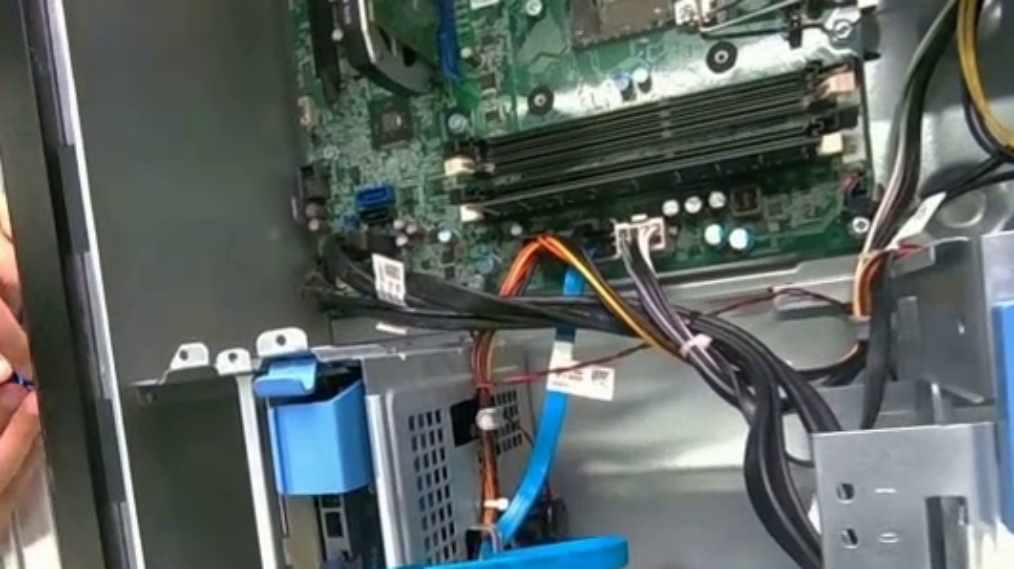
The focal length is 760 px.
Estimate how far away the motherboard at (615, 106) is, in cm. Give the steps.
Physical size ≈ 24.3 cm
Edges: (298, 106), (862, 106)
Size in pixels = 862 - 298 = 564 px
Depth = focal length · physical size / size in pixels = 760 · 24.3 / 564 = 32.7 cm
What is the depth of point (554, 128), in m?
0.316
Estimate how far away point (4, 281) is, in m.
0.423
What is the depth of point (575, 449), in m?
0.349
